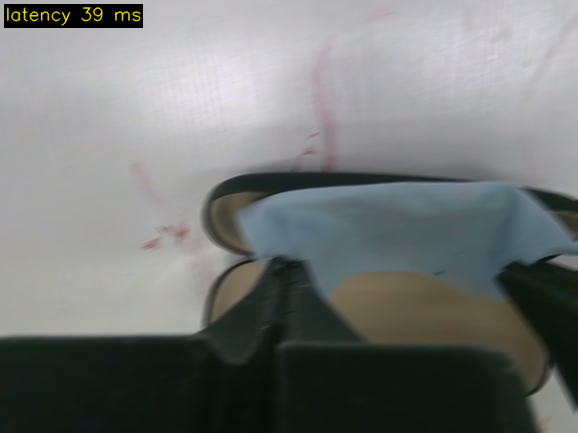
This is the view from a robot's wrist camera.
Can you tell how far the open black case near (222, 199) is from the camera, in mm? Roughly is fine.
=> 153
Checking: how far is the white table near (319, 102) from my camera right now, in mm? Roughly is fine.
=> 184
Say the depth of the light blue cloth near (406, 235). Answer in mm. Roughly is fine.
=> 160
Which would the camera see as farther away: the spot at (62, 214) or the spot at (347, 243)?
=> spot at (62, 214)
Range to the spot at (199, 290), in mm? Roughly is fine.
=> 214
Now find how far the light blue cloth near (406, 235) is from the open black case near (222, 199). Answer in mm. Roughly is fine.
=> 74
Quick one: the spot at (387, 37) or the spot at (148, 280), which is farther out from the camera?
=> spot at (148, 280)
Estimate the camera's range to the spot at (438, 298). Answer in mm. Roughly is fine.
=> 182
